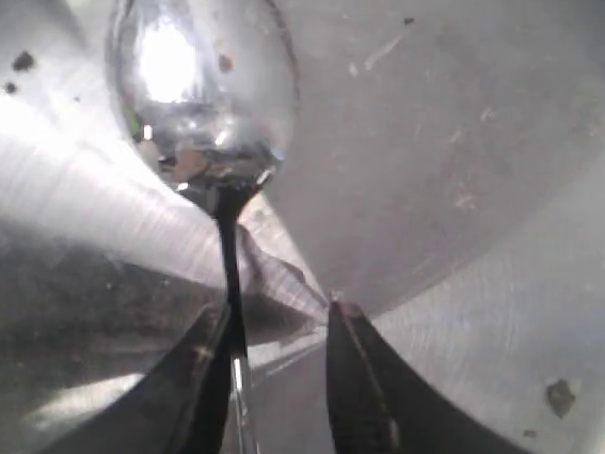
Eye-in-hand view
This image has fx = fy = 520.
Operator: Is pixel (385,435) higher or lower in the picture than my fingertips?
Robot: Lower.
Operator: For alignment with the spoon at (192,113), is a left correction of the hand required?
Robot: Yes.
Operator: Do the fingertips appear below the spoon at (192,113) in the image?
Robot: Yes.
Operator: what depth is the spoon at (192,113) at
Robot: 10.4 centimetres.
